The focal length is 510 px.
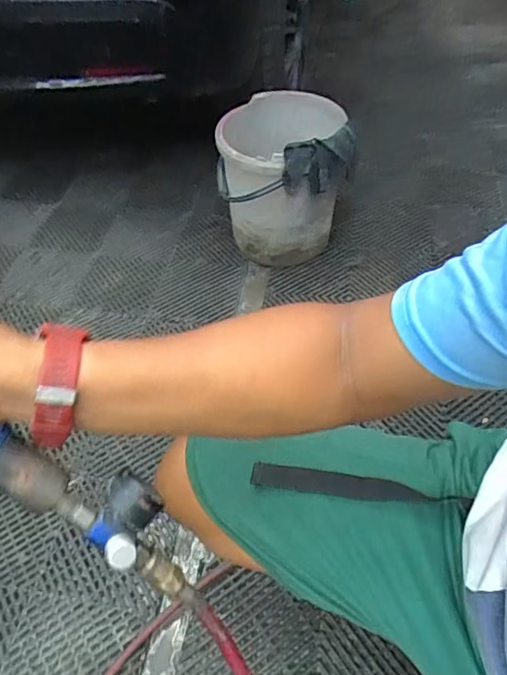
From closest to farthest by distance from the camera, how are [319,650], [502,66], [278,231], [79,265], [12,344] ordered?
[12,344] < [319,650] < [278,231] < [79,265] < [502,66]

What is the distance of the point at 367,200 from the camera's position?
57.07 inches

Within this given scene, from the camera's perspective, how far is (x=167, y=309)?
1.204m

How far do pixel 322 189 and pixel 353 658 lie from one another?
2.881 feet

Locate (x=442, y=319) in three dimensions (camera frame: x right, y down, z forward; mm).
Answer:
(110, -10, 299)

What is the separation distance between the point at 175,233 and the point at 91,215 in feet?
0.896

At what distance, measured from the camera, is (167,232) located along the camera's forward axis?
1.395 meters

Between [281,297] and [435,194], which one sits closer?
[281,297]

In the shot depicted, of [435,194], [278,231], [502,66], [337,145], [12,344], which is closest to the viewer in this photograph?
[12,344]

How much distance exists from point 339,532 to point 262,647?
1.194ft

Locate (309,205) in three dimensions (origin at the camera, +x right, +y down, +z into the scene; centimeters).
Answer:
(12.4, -29.6, 114.7)

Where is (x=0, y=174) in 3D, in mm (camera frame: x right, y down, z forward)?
(-850, -548, 1721)

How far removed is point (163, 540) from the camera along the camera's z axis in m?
0.859

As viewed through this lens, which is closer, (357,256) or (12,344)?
(12,344)

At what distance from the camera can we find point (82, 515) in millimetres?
347

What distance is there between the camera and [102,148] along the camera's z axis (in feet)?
4.530

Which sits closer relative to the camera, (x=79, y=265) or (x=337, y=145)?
(x=337, y=145)

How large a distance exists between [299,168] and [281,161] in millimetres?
39

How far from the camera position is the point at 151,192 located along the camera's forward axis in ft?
4.808

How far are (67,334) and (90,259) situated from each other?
1.061 metres

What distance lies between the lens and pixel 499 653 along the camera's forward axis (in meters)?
0.380

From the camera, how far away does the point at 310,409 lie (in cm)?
37.2

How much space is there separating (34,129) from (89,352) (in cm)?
137.8
